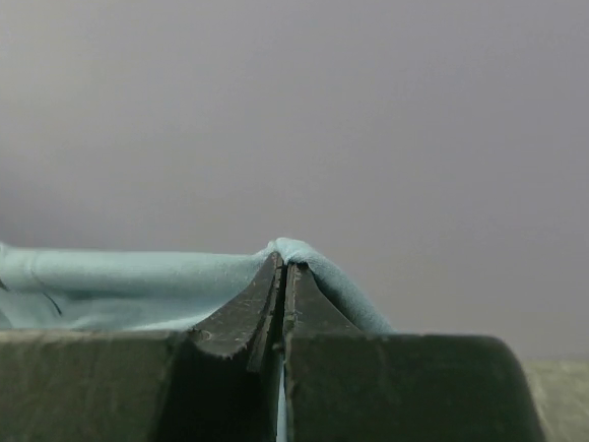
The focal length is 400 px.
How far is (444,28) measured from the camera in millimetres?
484

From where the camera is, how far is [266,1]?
0.517 metres

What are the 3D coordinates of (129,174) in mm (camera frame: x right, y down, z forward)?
(-303, -86, 734)

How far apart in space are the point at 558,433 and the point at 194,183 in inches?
28.33

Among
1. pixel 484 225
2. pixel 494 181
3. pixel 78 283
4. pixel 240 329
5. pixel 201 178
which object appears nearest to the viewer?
pixel 240 329

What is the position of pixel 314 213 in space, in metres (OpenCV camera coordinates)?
(0.034, -0.012, 0.683)

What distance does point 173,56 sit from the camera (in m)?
0.589

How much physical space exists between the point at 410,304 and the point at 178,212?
0.468m

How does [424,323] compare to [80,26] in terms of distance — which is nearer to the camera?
[80,26]

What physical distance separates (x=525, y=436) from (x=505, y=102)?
1.886 feet

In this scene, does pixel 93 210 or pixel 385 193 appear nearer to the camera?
pixel 385 193

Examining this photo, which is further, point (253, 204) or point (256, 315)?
point (253, 204)

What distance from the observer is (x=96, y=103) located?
26.19 inches

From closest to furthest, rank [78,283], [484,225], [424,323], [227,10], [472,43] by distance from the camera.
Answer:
1. [78,283]
2. [472,43]
3. [227,10]
4. [484,225]
5. [424,323]

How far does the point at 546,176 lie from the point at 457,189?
4.72 inches

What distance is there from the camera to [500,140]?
54.0 centimetres

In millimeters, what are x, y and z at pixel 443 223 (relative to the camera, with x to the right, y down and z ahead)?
(237, 3, 632)

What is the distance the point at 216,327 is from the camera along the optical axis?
79mm

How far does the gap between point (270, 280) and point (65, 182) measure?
31.87 inches

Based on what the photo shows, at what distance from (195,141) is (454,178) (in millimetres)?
414

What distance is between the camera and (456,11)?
471mm

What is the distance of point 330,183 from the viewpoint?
0.642m

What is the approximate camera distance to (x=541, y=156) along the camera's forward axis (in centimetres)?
53.8
